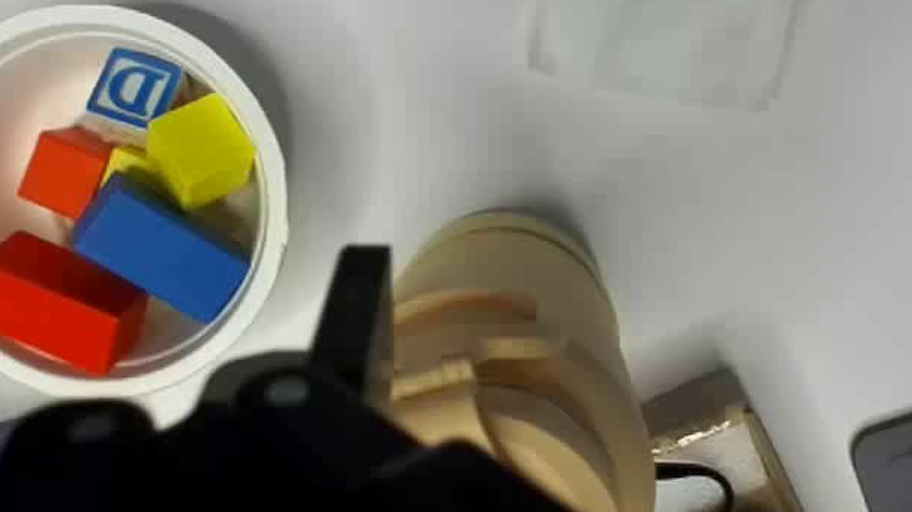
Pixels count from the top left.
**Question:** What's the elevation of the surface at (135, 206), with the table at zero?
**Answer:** 4.8 cm

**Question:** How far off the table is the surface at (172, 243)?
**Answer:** 4.4 cm

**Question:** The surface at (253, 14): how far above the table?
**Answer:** 0.0 cm

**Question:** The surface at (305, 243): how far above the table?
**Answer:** 0.0 cm

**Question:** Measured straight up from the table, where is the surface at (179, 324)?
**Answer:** 1.6 cm

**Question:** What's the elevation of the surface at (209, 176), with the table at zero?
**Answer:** 3.3 cm

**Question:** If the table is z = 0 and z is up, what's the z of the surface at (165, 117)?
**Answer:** 3.5 cm

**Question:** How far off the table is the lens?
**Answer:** 46.7 cm

